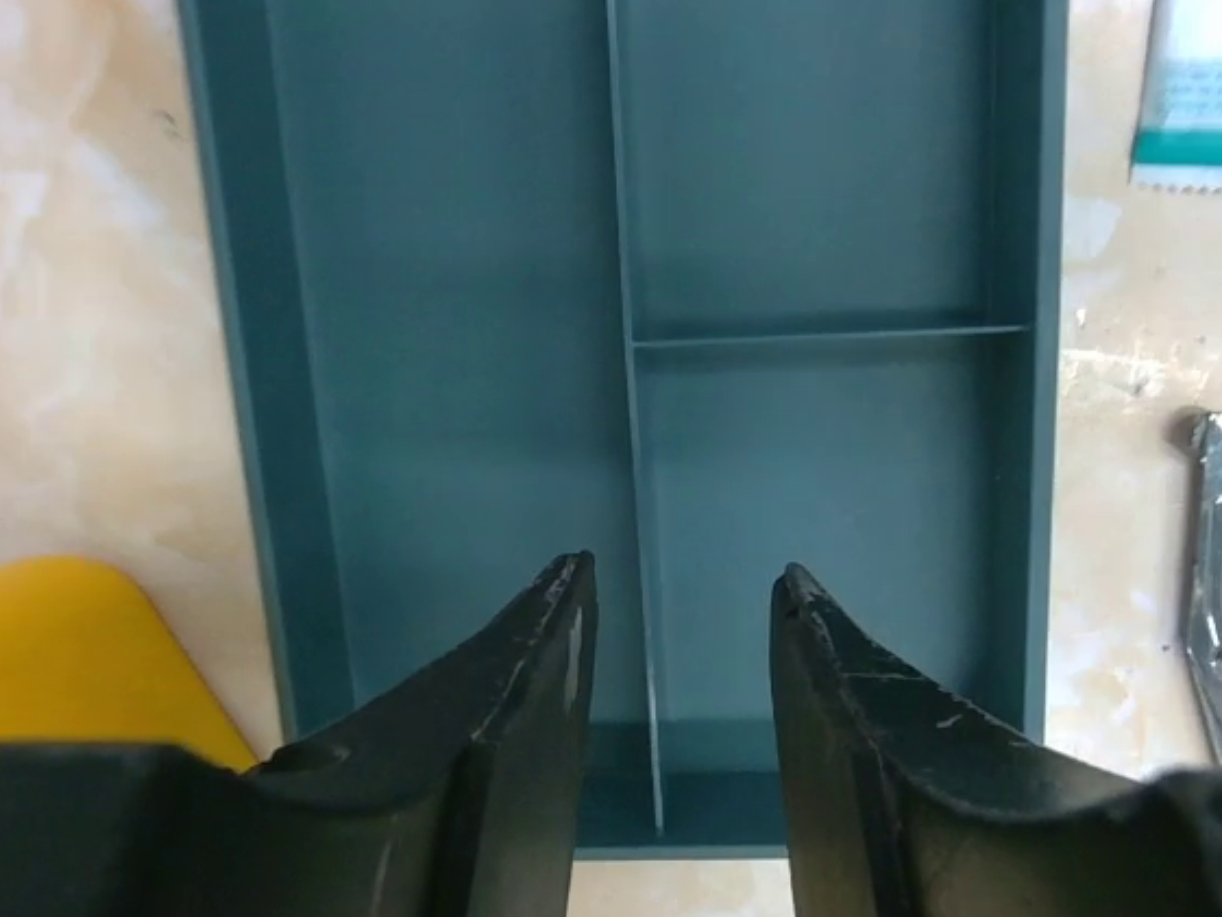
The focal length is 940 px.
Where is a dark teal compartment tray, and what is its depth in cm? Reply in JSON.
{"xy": [630, 184], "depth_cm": 19.5}
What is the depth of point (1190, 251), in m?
0.193
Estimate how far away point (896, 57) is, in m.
0.187
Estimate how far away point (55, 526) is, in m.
0.219
